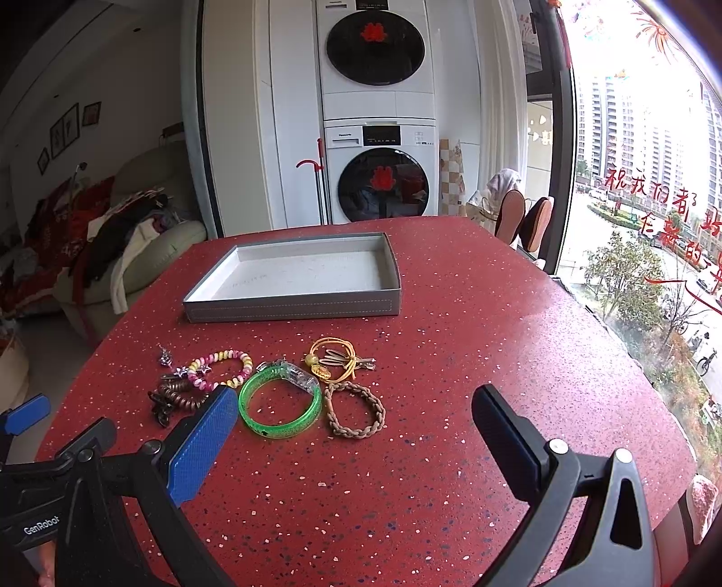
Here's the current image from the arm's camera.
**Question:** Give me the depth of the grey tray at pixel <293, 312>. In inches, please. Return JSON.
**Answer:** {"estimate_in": 13.0}

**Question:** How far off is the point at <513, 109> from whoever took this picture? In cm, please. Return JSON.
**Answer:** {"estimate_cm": 87.9}

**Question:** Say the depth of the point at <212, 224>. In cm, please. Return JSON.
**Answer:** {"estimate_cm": 121.0}

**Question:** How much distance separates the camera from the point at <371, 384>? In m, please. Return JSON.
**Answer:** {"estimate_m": 0.249}

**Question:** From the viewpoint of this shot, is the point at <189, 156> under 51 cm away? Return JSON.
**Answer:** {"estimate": false}

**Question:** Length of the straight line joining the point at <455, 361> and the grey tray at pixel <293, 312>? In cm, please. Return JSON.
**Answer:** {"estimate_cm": 19.4}

